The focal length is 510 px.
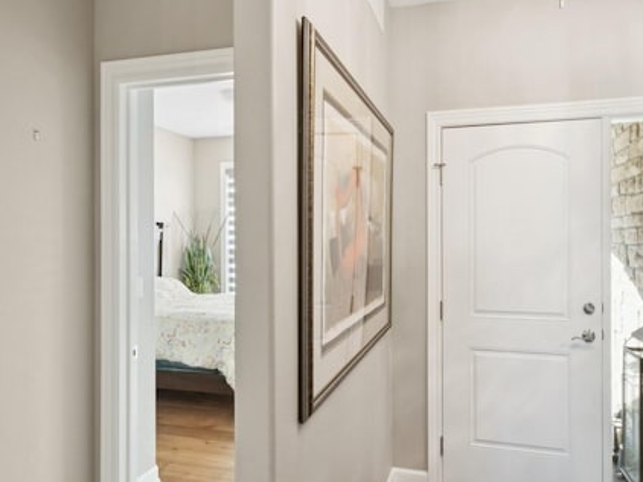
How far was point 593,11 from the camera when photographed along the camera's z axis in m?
2.60

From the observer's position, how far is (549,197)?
2.66 metres

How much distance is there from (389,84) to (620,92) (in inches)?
47.9

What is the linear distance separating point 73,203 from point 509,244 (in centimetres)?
213

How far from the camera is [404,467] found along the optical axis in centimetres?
289

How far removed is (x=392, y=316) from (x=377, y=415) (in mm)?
626

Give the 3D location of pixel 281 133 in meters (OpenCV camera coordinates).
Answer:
(-0.10, -0.26, 1.27)

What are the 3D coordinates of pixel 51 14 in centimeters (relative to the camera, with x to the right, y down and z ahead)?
(-101, -85, 199)

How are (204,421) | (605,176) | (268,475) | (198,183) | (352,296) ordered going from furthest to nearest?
(198,183), (204,421), (605,176), (352,296), (268,475)

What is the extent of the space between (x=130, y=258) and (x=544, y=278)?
6.79 ft

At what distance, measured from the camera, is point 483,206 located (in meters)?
2.78

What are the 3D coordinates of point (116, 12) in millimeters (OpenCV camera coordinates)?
(-836, -933, 2163)

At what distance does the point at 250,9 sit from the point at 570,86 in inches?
81.1

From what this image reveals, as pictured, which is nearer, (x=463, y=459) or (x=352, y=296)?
(x=352, y=296)

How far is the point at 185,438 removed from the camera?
3.70m

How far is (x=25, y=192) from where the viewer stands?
6.16 feet

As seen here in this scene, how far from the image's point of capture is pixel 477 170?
279 cm

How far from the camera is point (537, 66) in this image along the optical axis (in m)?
2.68

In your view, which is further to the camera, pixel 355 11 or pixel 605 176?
pixel 605 176

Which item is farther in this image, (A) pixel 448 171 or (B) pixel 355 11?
(A) pixel 448 171

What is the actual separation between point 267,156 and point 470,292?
192 cm

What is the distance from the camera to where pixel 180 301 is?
4.93 m

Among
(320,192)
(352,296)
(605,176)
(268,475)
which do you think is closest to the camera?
(268,475)
